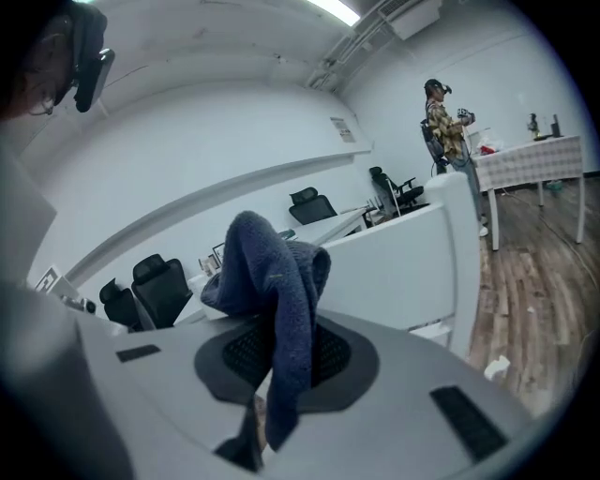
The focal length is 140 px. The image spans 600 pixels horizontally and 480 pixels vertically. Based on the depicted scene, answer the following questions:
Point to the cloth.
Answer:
[277, 301]

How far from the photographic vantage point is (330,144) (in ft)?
5.981

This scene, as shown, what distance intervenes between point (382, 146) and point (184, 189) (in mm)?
3176

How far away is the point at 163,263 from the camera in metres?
0.913

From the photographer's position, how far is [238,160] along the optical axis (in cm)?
124.6

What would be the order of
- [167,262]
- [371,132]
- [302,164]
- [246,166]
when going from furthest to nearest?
[371,132] → [302,164] → [246,166] → [167,262]

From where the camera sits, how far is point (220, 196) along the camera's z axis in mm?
1283

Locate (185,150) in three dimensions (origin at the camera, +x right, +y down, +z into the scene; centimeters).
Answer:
(-104.3, -85.2, 101.5)

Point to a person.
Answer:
(444, 127)

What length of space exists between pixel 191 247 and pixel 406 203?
3.101 metres

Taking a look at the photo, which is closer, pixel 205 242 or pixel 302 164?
pixel 205 242

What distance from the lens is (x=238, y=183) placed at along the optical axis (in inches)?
53.80

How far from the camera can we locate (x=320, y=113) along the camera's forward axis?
182.6 cm

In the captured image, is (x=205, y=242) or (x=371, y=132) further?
(x=371, y=132)

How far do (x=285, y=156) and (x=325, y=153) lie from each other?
647 mm

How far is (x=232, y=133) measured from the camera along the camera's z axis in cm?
122.4

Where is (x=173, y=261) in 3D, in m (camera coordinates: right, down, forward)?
(-1.054, 0.184, 1.011)

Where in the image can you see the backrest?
(395, 273)

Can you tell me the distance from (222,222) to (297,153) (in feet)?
3.841

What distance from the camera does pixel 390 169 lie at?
2272 millimetres
